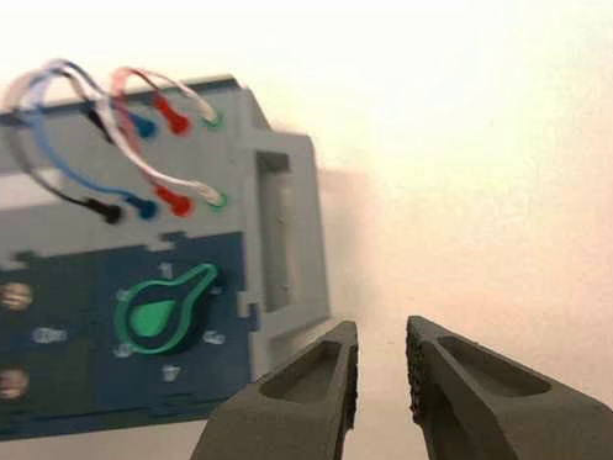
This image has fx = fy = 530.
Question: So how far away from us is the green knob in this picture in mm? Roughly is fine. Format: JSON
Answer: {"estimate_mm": 302}

